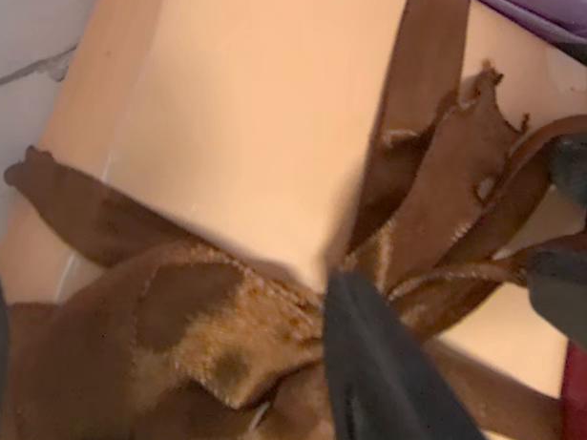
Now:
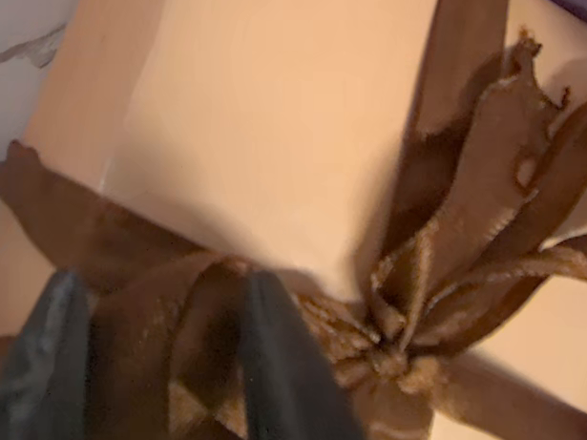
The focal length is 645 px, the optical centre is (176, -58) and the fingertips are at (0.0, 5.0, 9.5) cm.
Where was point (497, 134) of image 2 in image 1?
[457, 152]
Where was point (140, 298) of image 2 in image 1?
[133, 273]
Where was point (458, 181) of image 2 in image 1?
[418, 188]
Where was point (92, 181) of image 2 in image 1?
[97, 173]
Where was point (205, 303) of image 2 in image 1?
[169, 288]
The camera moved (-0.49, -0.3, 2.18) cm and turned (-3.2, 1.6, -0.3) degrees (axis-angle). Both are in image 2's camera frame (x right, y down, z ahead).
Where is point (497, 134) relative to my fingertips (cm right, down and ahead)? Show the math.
In image 1: (457, 152)
Lens distortion: small
Corrected for the turn = (457, 152) rotated by (3.2, -1.6, 0.3) degrees = (430, 112)
Parallax in x = 430 - 497 = -67 px
Pixels from centre = 430 - 176 = 254 px
Depth = (focal length · move right - pixels from centre · move ahead) / parallax = (645 · (-0.49) - 254 · 2.18) / (-67) = (-316.05 - 553.72) / (-67) = -869.77 / (-67) = 13.0 cm
Right of the camera ≈ 6.5 cm
Down from the camera ≈ 3.6 cm
Offset = (right, down, depth) - fingertips = (6.5, 3.6, 13.0) - (0.0, 5.0, 9.5) = (6.5, -1.4, 3.5) cm
Between the fingers? no
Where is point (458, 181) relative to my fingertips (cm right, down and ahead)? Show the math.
In image 1: (418, 188)
Lens distortion: small
Corrected for the turn = (418, 188) rotated by (3.2, -1.6, 0.3) degrees = (392, 147)
Parallax in x = 392 - 458 = -66 px
Pixels from centre = 392 - 176 = 216 px
Depth = (focal length · move right - pixels from centre · move ahead) / parallax = (645 · (-0.49) - 216 · 2.18) / (-66) = (-316.05 - 470.88) / (-66) = -786.93 / (-66) = 11.9 cm
Right of the camera ≈ 5.2 cm
Down from the camera ≈ 4.1 cm
Offset = (right, down, depth) - fingertips = (5.2, 4.1, 11.9) - (0.0, 5.0, 9.5) = (5.2, -0.9, 2.4) cm
Between the fingers? no
